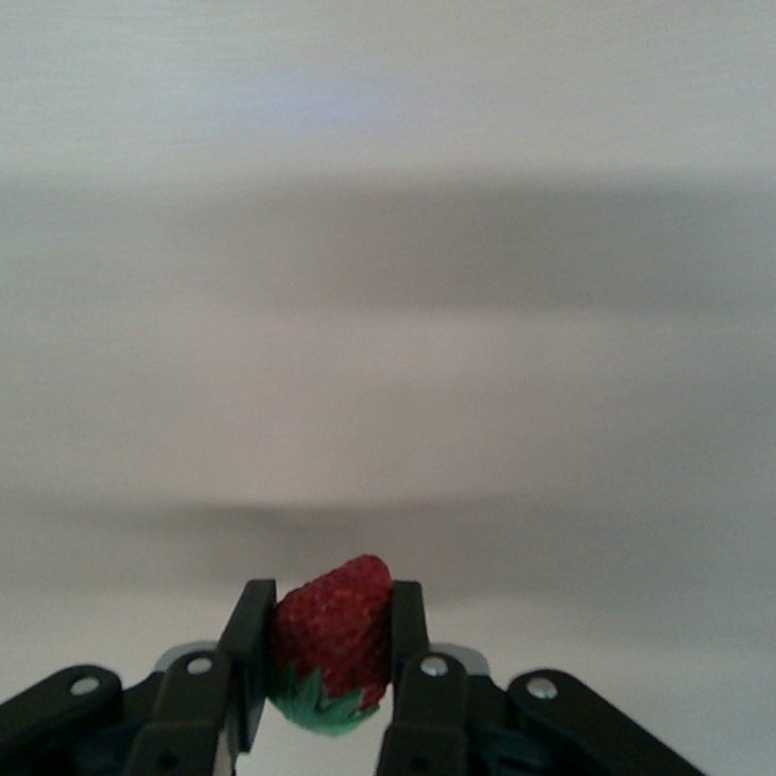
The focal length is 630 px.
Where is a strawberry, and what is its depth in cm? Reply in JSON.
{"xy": [332, 623], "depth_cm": 13.2}
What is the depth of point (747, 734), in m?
0.220
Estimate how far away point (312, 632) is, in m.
0.131
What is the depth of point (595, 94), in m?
0.143
